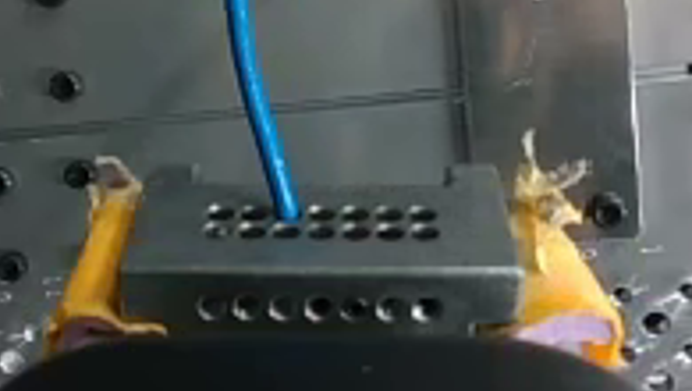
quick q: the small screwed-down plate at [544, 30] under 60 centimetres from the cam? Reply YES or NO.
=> YES
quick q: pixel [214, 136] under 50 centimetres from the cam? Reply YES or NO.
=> YES
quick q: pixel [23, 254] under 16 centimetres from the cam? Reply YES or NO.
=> NO
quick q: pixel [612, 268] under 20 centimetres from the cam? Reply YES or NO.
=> NO
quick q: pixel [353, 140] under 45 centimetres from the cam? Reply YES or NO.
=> YES
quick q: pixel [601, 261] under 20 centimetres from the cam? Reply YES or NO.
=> NO
